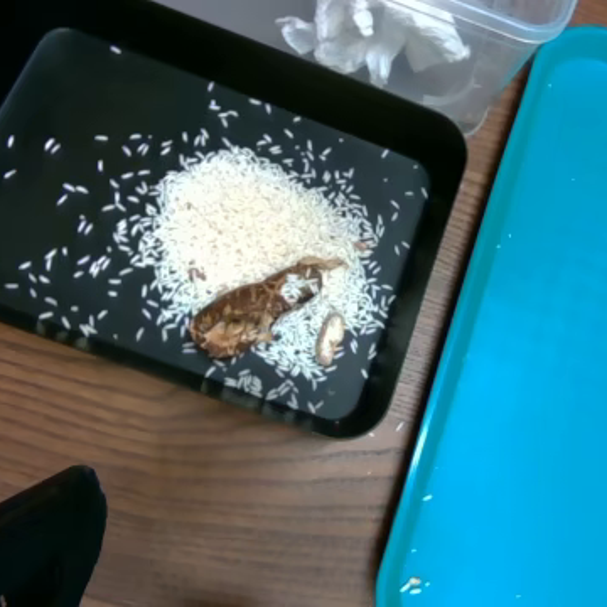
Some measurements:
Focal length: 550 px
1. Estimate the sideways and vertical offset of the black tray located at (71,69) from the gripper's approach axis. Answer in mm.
left by 173 millimeters; up by 56 millimeters
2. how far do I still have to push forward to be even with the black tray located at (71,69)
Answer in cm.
about 27.3 centimeters
